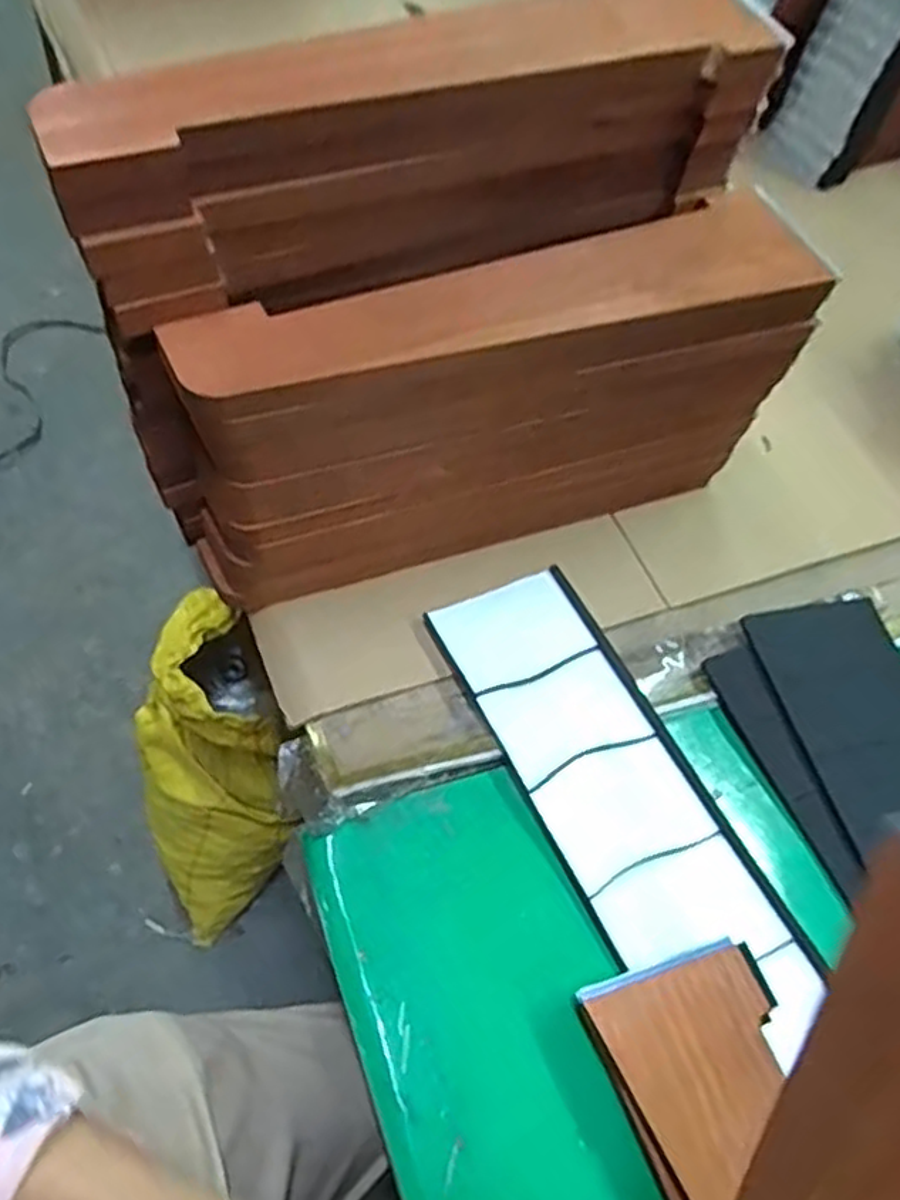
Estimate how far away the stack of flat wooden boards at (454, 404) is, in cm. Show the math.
Opposite edges: (191, 459), (827, 298)
Actual size ~ 38.8 cm
Size in pixels = sqrt((827 - 191)**2 + (459 - 298)**2) = 656 px
Focal length ~ 830 px
Distance from the camera = focal length * actual size / size in pixels = 830 * 38.8 / 656 = 49.1 cm
